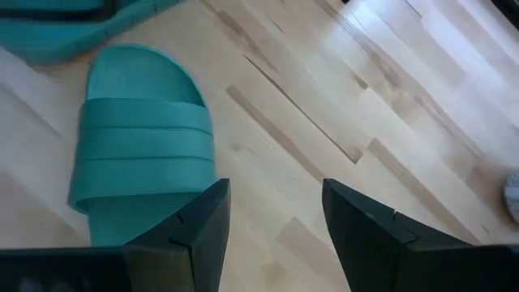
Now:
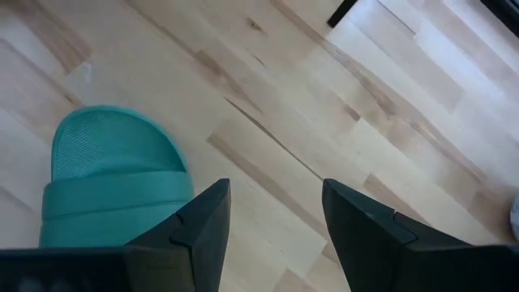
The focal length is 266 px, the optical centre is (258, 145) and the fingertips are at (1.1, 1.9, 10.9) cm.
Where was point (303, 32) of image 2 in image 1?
[319, 5]
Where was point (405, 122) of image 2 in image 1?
[409, 95]
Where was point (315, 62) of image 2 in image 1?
[328, 33]
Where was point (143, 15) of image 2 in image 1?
out of view
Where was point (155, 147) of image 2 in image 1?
[179, 84]
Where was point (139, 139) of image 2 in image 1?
[165, 78]
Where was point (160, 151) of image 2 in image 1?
[184, 88]
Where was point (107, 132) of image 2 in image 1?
[138, 68]
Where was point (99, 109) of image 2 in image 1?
[131, 47]
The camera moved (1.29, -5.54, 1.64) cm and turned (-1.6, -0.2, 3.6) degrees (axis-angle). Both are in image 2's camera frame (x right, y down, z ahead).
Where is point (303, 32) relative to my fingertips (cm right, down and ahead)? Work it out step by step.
In image 1: (319, 5)
Lens distortion: small
Corrected for the turn = (319, 5) rotated by (1.6, 0.2, -3.6) degrees = (312, -8)
Shift in y = -8 - 32 = -40 px
Pixels from centre = -8 - 145 = -153 px
Depth = (focal length * move down - pixels from centre * move ahead) / shift = (266 * (-5.54) - (-153) * 1.64) / (-40) = (-1473.64 - (-250.92)) / (-40) = -1222.72 / (-40) = 30.6 cm
Right of the camera ≈ 5.3 cm
Down from the camera ≈ -13.1 cm
Offset = (right, down, depth) - fingertips = (5.3, -13.1, 30.6) - (1.1, 1.9, 10.9) = (4.2, -15.0, 19.7) cm
Between the fingers? no
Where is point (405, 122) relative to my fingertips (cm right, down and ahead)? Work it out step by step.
In image 1: (409, 95)
Lens distortion: small
Corrected for the turn = (409, 95) rotated by (1.6, 0.2, -3.6) degrees = (407, 78)
Shift in y = 78 - 122 = -44 px
Pixels from centre = 78 - 145 = -67 px
Depth = (focal length * move down - pixels from centre * move ahead) / shift = (266 * (-5.54) - (-67) * 1.64) / (-44) = (-1473.64 - (-109.88)) / (-44) = -1363.76 / (-44) = 31.0 cm
Right of the camera ≈ 17.5 cm
Down from the camera ≈ -2.8 cm
Offset = (right, down, depth) - fingertips = (17.5, -2.8, 31.0) - (1.1, 1.9, 10.9) = (16.4, -4.7, 20.1) cm
Between the fingers? no
